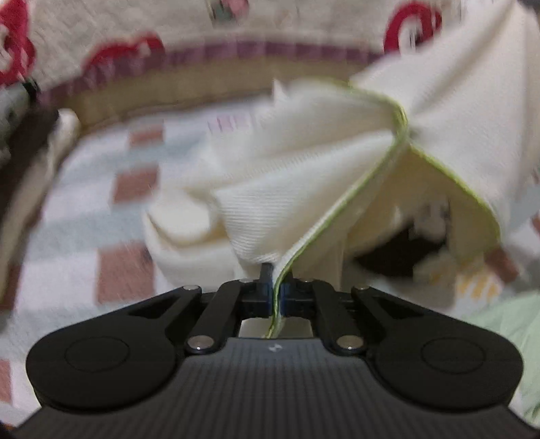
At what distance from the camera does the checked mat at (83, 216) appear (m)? 0.30
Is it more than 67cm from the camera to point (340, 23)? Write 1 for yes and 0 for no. 0
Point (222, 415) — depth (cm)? 4
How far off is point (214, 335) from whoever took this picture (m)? 0.07
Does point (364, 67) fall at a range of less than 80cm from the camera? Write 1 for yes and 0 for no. 1
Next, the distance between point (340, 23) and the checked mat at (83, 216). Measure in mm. 600
